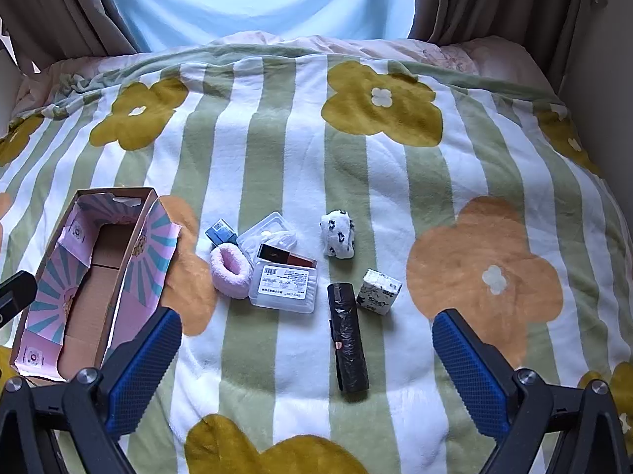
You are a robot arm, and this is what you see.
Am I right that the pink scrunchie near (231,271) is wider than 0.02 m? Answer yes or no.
yes
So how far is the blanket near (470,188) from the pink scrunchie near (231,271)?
approximately 0.397 m
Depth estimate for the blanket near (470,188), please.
approximately 0.442 m
